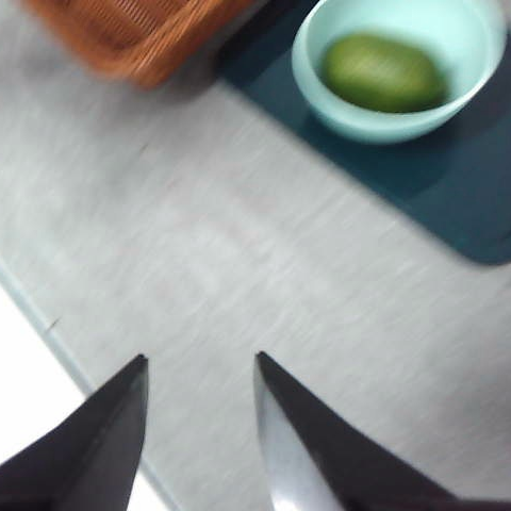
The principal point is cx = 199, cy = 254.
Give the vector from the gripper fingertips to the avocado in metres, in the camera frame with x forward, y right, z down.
(0.183, 0.114, -0.144)
